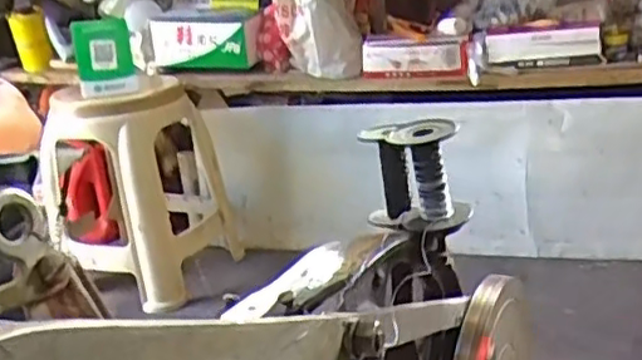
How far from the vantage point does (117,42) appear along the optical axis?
1446mm

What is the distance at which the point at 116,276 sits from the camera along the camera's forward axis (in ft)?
5.37

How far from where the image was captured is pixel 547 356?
4.449 ft

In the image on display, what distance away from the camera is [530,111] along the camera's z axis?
1588mm

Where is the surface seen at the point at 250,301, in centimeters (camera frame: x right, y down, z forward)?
(-3.2, 5.6, 35.0)

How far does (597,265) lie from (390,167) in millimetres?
1377

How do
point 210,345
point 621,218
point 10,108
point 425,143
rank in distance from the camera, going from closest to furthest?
point 210,345 → point 425,143 → point 10,108 → point 621,218

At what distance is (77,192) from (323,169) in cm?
55.4

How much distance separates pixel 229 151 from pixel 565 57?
739mm

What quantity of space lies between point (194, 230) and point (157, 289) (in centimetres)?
22.7

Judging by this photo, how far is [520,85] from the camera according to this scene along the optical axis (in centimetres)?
155.4

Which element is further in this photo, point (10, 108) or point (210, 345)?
point (10, 108)

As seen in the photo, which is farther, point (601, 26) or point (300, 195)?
point (300, 195)

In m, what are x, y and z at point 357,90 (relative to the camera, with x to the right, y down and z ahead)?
(0.081, -0.193, 1.670)

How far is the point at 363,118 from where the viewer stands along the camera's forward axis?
1.62m

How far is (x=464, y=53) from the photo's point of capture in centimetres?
153.3

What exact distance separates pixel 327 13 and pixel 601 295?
0.81 meters

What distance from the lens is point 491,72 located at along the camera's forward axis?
5.072ft

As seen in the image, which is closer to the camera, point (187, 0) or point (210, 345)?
point (210, 345)

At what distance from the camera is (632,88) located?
145.2cm

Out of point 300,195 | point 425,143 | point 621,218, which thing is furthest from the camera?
point 300,195

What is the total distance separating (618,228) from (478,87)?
1.442 ft

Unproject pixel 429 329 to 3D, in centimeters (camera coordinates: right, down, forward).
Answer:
(6.1, 8.5, 42.6)
